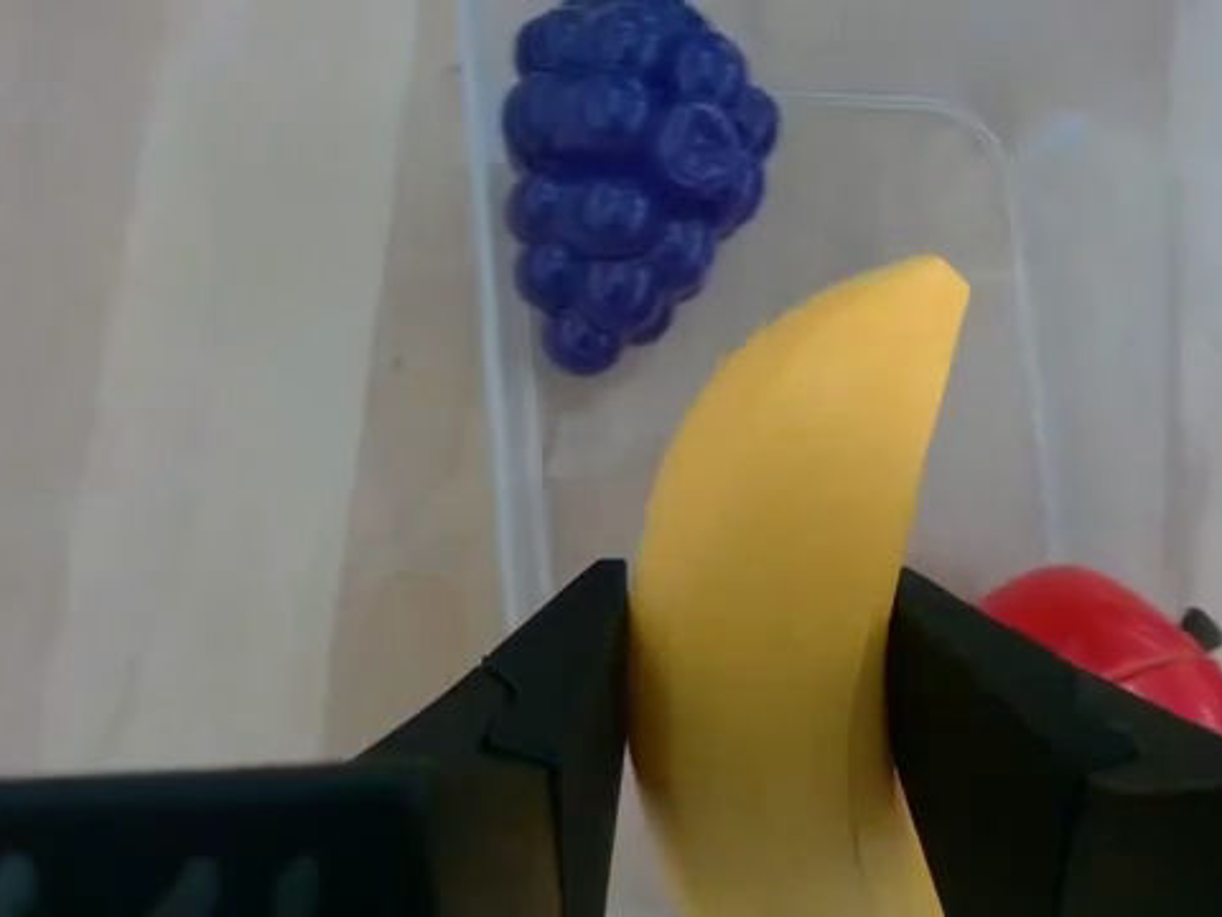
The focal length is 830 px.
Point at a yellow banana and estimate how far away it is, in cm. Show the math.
Location: (782, 492)
Edge pixels: (635, 578), (895, 590)
Size in pixels = √((895 − 635)² + (590 − 578)²) = 260 px
Real size ≈ 2.7 cm
Distance from the camera = focal length × real size ÷ size in pixels = 830 × 2.7 ÷ 260 = 8.6 cm
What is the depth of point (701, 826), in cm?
8.4
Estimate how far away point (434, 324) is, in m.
0.166
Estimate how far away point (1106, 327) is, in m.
0.204
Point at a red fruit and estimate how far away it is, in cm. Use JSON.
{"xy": [1067, 607], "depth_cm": 14.2}
